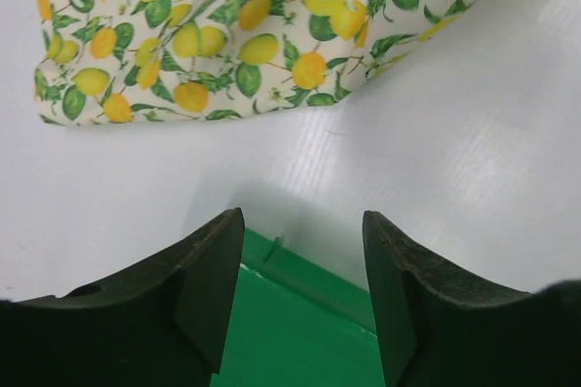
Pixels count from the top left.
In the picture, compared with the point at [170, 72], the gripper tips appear lower.
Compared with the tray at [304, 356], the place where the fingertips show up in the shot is higher.
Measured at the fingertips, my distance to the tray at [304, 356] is 20.6 centimeters.
